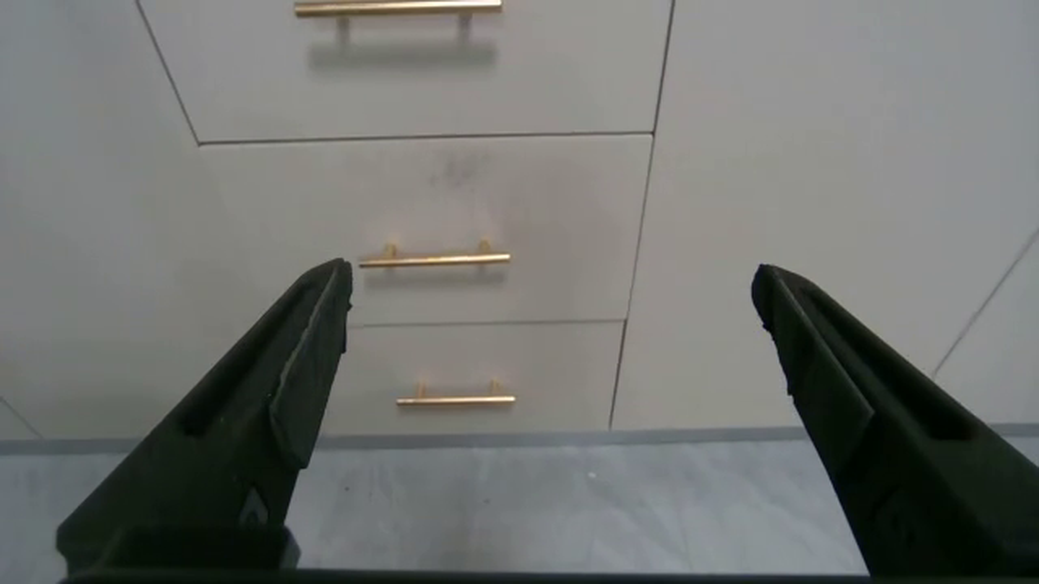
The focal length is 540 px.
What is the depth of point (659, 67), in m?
0.419
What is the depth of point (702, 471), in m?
0.765
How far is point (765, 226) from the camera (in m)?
0.522
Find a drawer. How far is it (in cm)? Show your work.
Location: (546, 67)
Edge pixels: (171, 71), (661, 71)
Span in pixels = 661 - 171 = 490 px
Real span: about 39.0 cm
Depth = focal length * real span / span in pixels = 540 * 39.0 / 490 = 43.0 cm
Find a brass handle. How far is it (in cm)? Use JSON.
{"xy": [484, 257], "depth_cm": 53.2}
